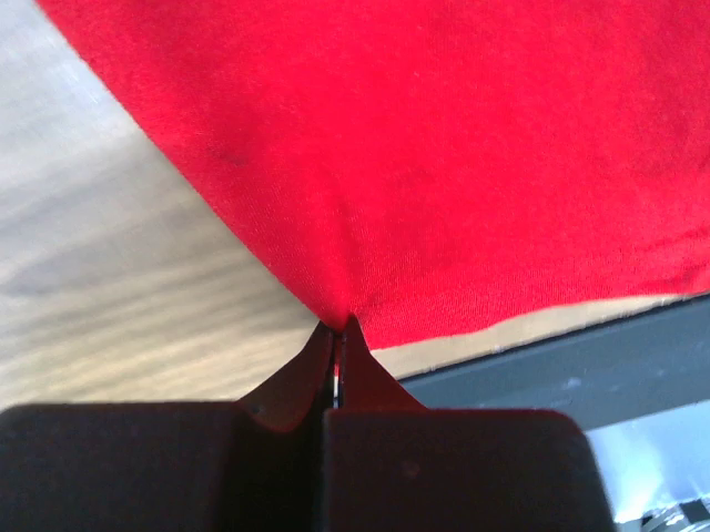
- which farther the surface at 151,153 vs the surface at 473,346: the surface at 473,346
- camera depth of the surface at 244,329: 15.0 centimetres
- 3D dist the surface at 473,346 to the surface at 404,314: 5.3 centimetres
